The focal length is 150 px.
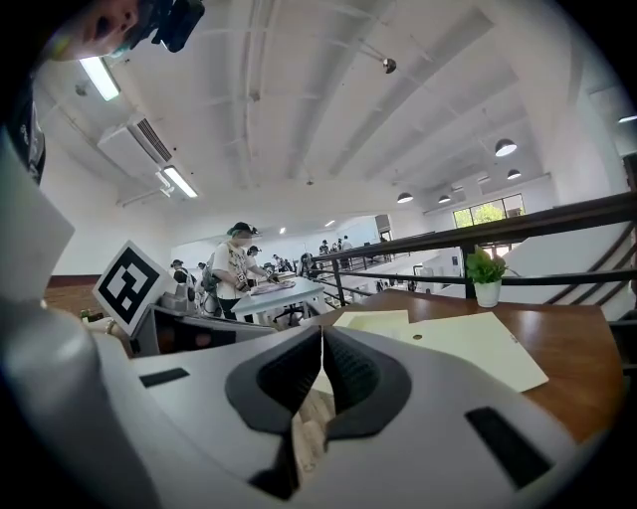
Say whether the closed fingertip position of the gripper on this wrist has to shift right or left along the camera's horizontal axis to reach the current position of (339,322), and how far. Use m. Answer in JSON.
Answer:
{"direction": "right", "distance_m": 0.069}

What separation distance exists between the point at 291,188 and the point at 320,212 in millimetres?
1109

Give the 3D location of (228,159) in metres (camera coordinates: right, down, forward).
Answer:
(-1.990, -1.987, 2.614)

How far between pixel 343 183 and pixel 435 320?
4.75 metres

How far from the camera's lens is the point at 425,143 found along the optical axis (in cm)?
306.2

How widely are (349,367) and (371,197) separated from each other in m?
5.34

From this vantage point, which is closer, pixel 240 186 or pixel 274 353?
pixel 274 353

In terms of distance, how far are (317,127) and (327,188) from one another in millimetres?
2006

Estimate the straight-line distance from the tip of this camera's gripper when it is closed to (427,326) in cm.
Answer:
47.4

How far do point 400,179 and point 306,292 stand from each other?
5.53 m

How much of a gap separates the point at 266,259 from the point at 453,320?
5.49 meters

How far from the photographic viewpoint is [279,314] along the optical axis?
8.480ft

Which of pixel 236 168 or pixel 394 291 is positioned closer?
pixel 394 291

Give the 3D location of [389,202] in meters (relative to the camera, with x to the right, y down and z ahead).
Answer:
(2.440, -1.790, 4.967)

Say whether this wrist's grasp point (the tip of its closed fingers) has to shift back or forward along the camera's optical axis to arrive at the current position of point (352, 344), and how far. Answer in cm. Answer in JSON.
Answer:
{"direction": "back", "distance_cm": 3.2}

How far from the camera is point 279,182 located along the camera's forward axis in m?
3.97

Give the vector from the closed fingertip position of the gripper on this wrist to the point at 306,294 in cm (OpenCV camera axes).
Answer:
(-12.1, 30.1, 110.8)

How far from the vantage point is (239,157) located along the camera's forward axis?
2675mm

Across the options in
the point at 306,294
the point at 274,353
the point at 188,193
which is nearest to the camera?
the point at 274,353

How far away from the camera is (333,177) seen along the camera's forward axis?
14.429ft

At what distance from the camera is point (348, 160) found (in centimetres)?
369.0

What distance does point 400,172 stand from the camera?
4.40 meters

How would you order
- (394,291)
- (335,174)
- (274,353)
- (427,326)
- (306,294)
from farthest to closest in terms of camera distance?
(335,174) > (306,294) > (394,291) > (427,326) > (274,353)

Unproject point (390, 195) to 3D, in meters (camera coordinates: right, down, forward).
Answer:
(2.492, -2.054, 4.950)

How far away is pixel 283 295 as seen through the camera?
1210 mm

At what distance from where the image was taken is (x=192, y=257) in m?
3.74
